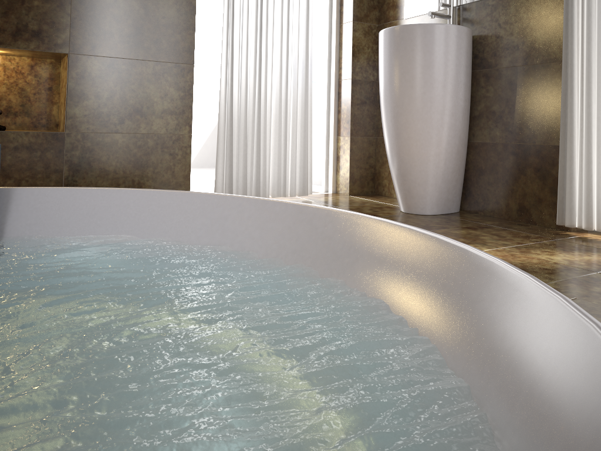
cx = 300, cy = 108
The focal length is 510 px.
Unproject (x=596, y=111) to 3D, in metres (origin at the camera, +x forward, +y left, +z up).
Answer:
(1.98, -1.16, -0.01)

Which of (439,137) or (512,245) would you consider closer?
(512,245)

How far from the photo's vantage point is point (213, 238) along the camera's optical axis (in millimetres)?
1342

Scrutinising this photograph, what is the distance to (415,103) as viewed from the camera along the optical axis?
7.73 feet

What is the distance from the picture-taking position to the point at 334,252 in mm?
1119

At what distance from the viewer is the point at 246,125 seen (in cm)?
267

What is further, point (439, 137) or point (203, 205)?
point (439, 137)

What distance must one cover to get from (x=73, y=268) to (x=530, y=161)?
1.93m

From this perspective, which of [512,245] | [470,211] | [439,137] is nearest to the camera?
[512,245]

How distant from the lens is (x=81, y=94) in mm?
2322

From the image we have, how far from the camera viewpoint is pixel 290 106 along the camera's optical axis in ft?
9.33

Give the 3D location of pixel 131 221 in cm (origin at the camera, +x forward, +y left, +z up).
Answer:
(143, 47, -32)

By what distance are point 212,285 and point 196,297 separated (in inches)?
3.2

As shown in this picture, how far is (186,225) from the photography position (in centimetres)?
139

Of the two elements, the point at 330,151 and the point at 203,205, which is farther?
the point at 330,151

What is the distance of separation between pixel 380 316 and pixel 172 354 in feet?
1.19

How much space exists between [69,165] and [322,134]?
1.56 m

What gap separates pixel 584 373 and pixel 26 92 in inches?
101

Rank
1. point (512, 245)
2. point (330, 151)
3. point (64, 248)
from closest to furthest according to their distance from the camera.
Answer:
1. point (64, 248)
2. point (512, 245)
3. point (330, 151)

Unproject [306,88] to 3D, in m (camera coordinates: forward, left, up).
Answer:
(2.87, -0.03, 0.12)

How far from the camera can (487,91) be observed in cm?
249

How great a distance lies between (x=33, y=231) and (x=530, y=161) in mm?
1972

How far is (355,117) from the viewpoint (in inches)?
123
